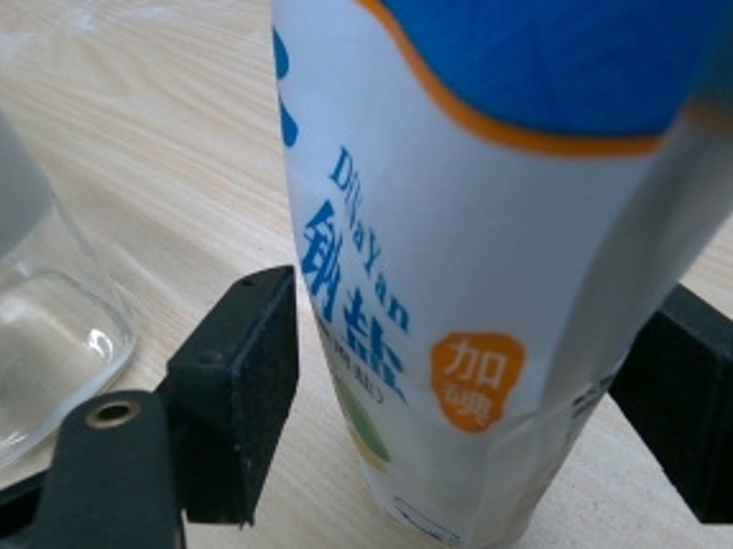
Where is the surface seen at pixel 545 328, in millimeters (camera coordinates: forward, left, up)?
(55, -18, -5)

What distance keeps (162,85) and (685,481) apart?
296mm

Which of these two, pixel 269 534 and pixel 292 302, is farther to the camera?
pixel 269 534

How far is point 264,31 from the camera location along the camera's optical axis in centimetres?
32.7

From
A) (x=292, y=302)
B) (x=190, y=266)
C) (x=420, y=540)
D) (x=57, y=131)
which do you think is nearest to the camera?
(x=292, y=302)

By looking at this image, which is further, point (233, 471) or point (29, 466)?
point (29, 466)

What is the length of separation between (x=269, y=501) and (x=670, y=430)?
4.63 inches

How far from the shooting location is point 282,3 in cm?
7.1

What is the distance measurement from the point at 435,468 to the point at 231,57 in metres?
0.284

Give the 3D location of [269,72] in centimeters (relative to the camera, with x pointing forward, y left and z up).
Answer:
(30.0, 5.1, 10.8)

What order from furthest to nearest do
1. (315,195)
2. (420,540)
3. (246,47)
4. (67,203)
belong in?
(246,47)
(67,203)
(420,540)
(315,195)

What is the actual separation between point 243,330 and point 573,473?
12.6cm

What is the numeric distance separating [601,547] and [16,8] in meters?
0.421

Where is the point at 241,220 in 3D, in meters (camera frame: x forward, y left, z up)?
(0.232, 0.051, 0.022)

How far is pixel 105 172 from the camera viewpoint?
0.253m

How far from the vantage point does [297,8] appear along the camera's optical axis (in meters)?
0.067

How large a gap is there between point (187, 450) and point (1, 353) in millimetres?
158

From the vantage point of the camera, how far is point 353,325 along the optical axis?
7.4 centimetres

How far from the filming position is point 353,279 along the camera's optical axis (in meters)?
0.060

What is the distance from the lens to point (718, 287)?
0.201 metres

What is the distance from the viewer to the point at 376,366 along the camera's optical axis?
7.4 centimetres

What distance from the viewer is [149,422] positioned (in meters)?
0.066
